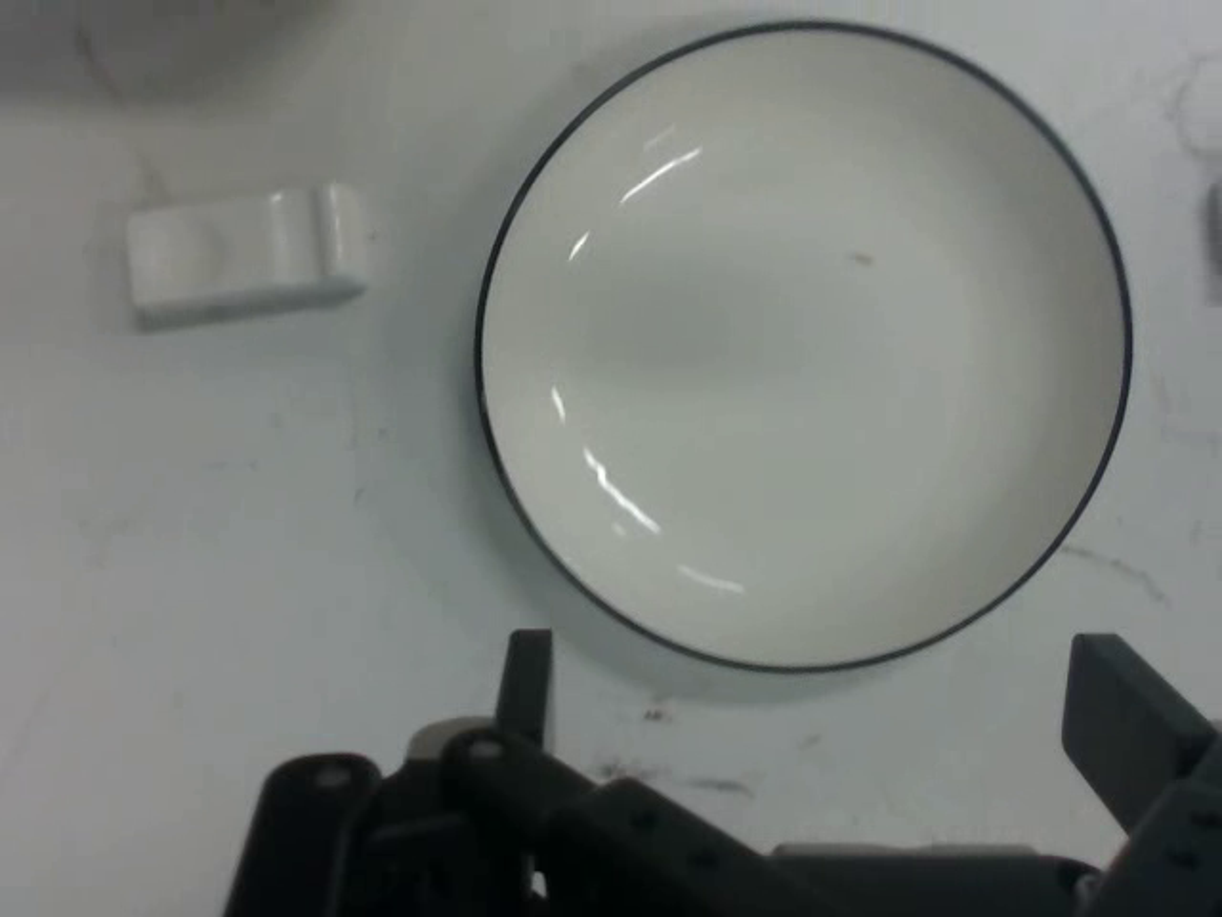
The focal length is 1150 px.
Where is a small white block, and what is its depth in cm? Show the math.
Location: (247, 249)
Edges: (129, 271), (367, 240)
Span in pixels = sqrt((367 - 129)^2 + (271 - 240)^2) = 240 px
True span: about 7.4 cm
Depth = focal length * true span / span in pixels = 1150 * 7.4 / 240 = 35.5 cm
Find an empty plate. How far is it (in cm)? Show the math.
Location: (804, 344)
Edges: (571, 578), (1034, 115)
Span in pixels = sqrt((1034 - 571)^2 + (578 - 115)^2) = 655 px
True span: about 18.4 cm
Depth = focal length * true span / span in pixels = 1150 * 18.4 / 655 = 32.3 cm
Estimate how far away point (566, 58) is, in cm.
35.7
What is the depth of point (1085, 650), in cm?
16.5
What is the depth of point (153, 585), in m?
0.371
